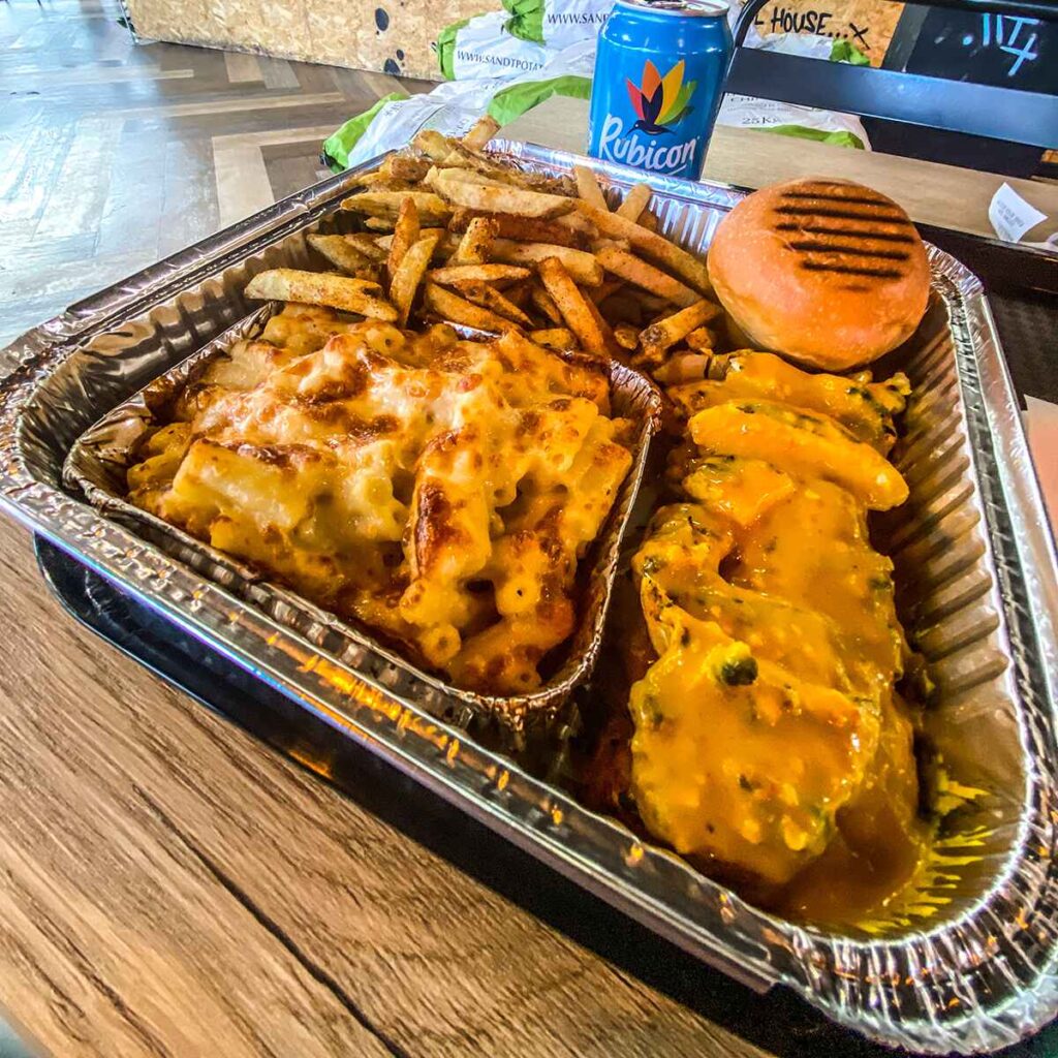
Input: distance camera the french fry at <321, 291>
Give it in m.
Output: 0.349
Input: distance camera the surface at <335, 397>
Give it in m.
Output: 0.300
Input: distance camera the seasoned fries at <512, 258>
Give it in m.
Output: 0.377
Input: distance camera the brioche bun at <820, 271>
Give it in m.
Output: 0.350
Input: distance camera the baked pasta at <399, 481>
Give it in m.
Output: 0.289
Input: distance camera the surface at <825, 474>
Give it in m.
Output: 0.312
